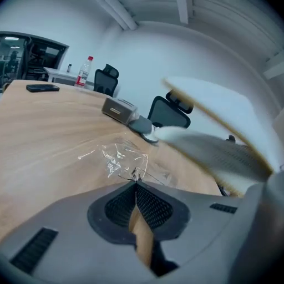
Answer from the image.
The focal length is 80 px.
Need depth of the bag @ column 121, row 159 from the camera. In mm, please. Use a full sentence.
The scene depth at the bag @ column 121, row 159 is 167 millimeters.
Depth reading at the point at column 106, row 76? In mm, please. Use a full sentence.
From where the picture was taken, the point at column 106, row 76 is about 1122 millimeters away.
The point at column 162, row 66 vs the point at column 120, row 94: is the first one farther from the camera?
No
